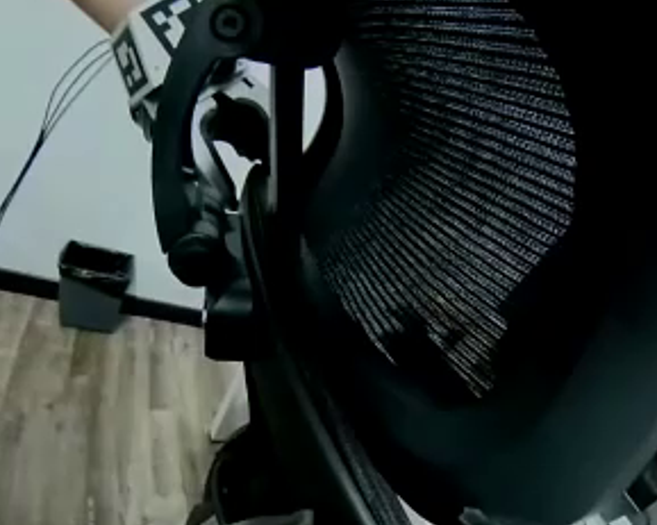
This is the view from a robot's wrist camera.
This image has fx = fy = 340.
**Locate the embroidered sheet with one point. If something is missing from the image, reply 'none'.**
none

